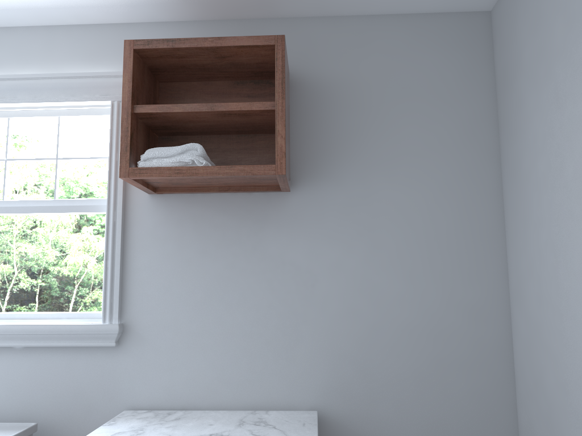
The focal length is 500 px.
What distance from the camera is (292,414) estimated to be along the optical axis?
6.81 ft

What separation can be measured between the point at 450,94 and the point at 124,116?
143 cm

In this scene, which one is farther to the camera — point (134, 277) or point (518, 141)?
point (134, 277)

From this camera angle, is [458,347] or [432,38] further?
[432,38]

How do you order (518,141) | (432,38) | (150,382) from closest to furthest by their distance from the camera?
1. (518,141)
2. (150,382)
3. (432,38)

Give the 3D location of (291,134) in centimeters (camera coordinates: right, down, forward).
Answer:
(0, -38, 231)

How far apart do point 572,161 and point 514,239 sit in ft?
1.82

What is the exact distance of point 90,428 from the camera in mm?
2176

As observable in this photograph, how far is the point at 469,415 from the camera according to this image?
2.11m

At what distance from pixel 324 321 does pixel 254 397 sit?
443 mm

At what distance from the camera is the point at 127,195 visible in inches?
90.7

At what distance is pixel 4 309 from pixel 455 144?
44.5 feet

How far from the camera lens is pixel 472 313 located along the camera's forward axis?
216 centimetres

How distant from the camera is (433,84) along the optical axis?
2.31m

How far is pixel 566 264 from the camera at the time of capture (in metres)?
1.68

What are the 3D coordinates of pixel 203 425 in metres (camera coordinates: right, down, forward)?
(-0.33, 0.79, 1.92)

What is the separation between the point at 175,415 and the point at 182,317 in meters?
0.40

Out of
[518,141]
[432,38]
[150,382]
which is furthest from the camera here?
[432,38]

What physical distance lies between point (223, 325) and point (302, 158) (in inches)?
32.5

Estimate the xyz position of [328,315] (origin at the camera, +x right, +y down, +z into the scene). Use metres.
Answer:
(0.16, 0.42, 2.19)

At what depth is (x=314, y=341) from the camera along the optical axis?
2.18 m

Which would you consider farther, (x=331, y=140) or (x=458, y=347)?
(x=331, y=140)

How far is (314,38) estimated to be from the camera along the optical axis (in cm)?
236
